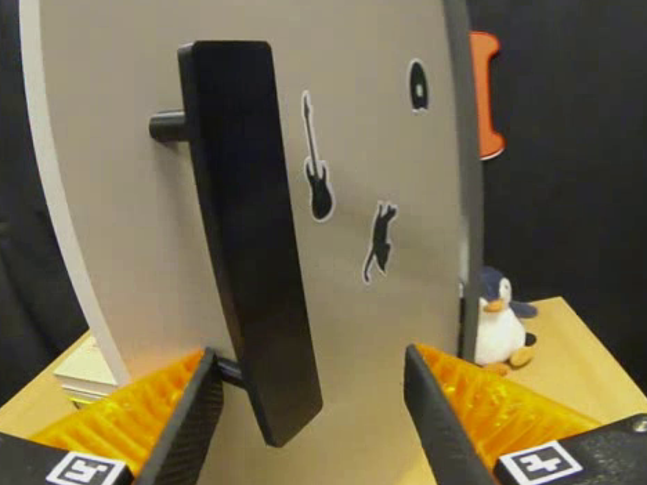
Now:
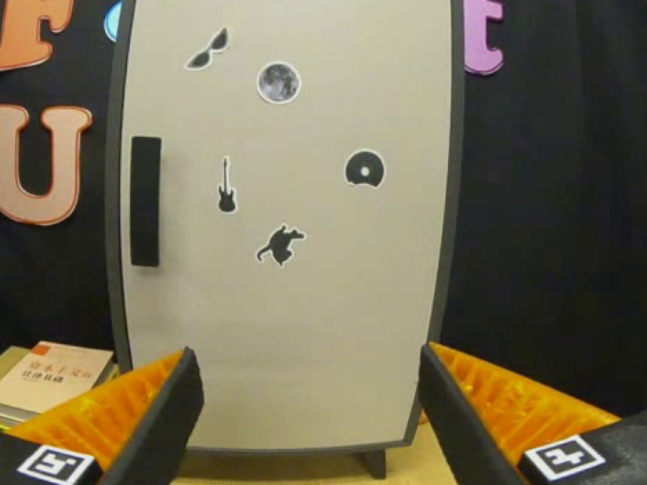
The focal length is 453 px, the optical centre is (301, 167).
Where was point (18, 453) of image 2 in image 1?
on the gripper
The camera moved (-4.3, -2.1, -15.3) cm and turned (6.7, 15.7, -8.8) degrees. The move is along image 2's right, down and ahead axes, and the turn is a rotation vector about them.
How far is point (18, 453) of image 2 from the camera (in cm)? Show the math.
In image 1: it moves with the camera, so can't triangulate
Estimated depth ≈ 6.0 cm
